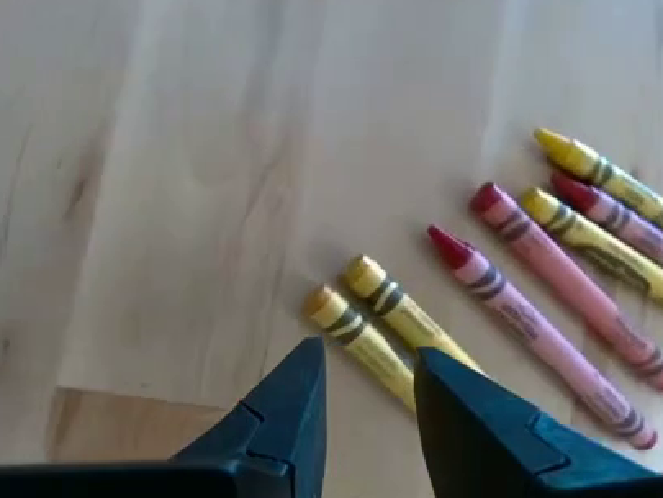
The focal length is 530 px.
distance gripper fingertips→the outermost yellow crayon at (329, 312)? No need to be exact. 26 millimeters.
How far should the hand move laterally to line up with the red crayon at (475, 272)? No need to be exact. Right 26 millimeters.
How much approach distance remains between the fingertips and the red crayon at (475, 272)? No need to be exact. 34 millimeters.
